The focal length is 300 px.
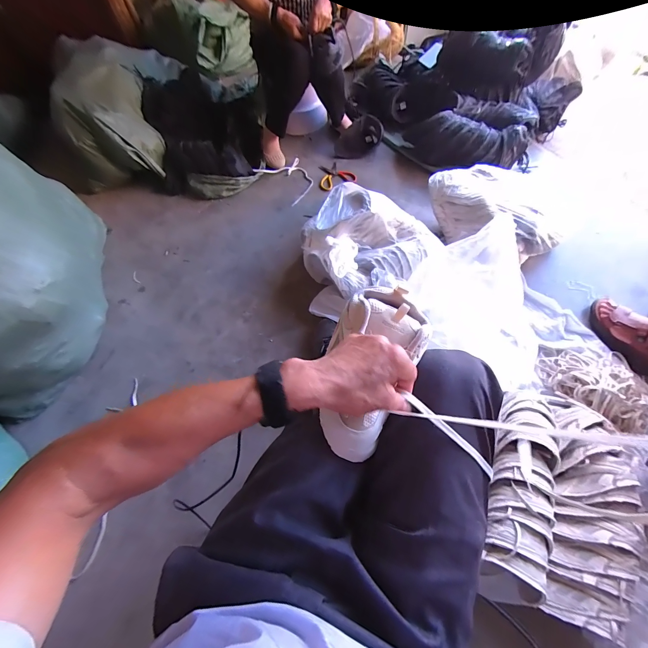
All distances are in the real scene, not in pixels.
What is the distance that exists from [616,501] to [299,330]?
0.875m

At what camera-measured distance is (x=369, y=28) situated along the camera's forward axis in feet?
5.273

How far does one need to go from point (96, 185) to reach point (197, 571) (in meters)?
1.485

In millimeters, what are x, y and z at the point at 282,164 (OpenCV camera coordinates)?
(-187, -715, 1370)

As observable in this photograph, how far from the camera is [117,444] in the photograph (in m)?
0.236

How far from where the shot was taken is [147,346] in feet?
3.698

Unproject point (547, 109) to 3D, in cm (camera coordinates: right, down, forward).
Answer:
(101.6, -97.4, 138.7)

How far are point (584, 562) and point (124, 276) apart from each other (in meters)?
1.481

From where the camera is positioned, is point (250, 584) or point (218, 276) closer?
point (250, 584)

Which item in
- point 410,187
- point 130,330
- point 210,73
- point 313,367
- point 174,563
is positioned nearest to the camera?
point 313,367

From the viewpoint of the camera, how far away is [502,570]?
65.7 centimetres

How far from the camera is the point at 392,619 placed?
1.018 feet

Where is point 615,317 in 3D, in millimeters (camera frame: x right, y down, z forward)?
(916, -20, 959)

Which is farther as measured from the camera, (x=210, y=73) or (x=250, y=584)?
(x=210, y=73)

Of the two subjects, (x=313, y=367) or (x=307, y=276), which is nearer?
(x=313, y=367)

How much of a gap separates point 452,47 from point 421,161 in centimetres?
53.5

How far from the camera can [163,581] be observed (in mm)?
340

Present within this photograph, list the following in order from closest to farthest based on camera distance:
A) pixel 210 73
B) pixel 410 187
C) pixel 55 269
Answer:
pixel 55 269 → pixel 410 187 → pixel 210 73

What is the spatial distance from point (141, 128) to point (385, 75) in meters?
1.110

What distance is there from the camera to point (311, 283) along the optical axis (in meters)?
1.068

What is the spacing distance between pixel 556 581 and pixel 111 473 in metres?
0.852

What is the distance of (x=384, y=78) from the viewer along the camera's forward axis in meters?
1.436

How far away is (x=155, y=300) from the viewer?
1.121 meters
